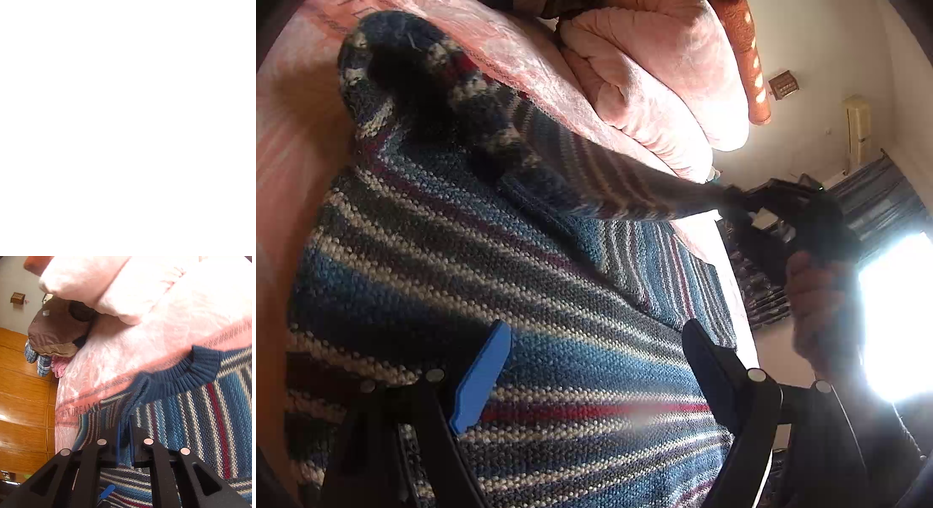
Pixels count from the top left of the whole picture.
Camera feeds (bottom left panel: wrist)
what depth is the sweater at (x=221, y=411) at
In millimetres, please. I'd say 122mm.
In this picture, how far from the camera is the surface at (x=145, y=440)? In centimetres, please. 7.7cm, roughly.
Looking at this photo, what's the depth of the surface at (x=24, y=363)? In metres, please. The surface at (x=24, y=363) sits about 1.378m away.
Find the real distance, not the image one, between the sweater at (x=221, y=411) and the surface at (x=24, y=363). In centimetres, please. Best guess: 219.9cm.
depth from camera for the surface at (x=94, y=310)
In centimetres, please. About 52.7cm from the camera.
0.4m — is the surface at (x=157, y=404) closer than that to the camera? yep
